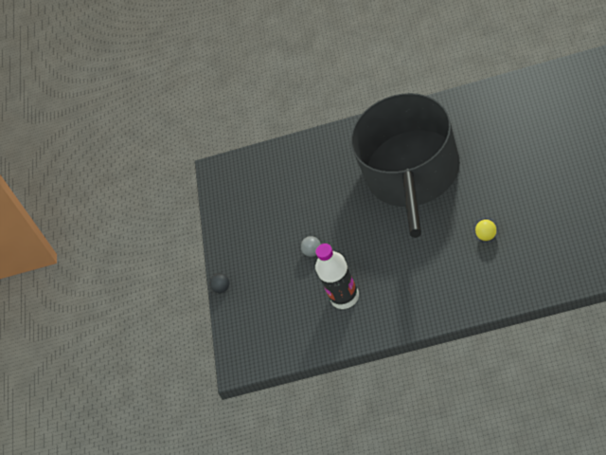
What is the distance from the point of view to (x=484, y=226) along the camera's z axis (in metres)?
2.742

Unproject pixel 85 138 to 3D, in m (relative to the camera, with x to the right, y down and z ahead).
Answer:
(-0.675, -0.275, 4.494)

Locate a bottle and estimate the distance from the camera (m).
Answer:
(336, 278), 2.687 m

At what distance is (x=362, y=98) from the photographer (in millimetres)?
4280

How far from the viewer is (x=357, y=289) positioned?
9.098ft

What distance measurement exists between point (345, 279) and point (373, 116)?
38.7 centimetres

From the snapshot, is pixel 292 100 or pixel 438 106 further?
pixel 292 100

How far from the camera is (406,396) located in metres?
3.650

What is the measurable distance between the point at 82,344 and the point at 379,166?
1.402 metres

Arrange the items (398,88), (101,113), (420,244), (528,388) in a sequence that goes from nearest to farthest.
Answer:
1. (420,244)
2. (528,388)
3. (398,88)
4. (101,113)

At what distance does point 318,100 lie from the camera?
4323mm

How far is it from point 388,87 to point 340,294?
1649mm

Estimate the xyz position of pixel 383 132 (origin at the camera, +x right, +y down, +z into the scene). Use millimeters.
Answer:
(163, -194, 2955)

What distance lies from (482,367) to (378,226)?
909 millimetres

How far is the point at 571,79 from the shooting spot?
2944mm

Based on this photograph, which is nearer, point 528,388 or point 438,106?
point 438,106

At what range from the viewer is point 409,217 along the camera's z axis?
8.784ft

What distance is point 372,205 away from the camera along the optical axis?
113.93 inches
